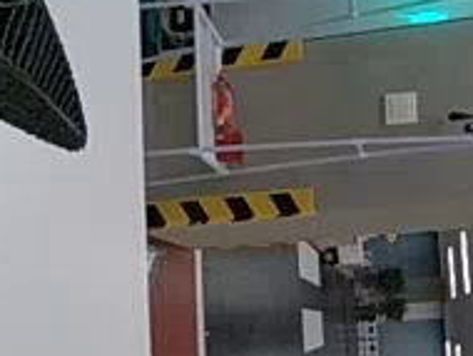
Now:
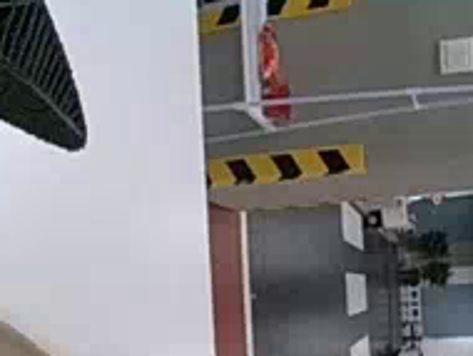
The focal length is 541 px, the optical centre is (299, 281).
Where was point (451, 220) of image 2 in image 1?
[407, 256]
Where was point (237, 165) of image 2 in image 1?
[191, 206]
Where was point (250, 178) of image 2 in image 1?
[203, 218]
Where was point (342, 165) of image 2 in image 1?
[292, 208]
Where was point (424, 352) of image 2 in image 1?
out of view
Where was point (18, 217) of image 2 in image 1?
out of view
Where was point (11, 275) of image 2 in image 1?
out of view
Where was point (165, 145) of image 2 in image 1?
[105, 211]
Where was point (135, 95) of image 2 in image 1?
[76, 168]
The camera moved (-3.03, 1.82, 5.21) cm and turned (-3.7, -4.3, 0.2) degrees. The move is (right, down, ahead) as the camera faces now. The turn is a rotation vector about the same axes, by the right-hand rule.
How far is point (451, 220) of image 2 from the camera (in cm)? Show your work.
In image 1: (407, 256)
Lens distortion: small
With the camera's turn undone = (407, 256) rotated by (3.7, 4.3, -0.2) degrees = (450, 220)
Disparity in x = 450 - 451 = -1 px, too small to triangulate
Estimated depth: about 929.6 cm
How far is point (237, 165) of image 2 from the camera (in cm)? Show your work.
In image 1: (191, 206)
Lens distortion: small
With the camera's turn undone = (191, 206) rotated by (3.7, 4.3, -0.2) degrees = (231, 171)
Disparity in x = 231 - 237 = -6 px, too small to triangulate
Estimated depth: about 214.6 cm
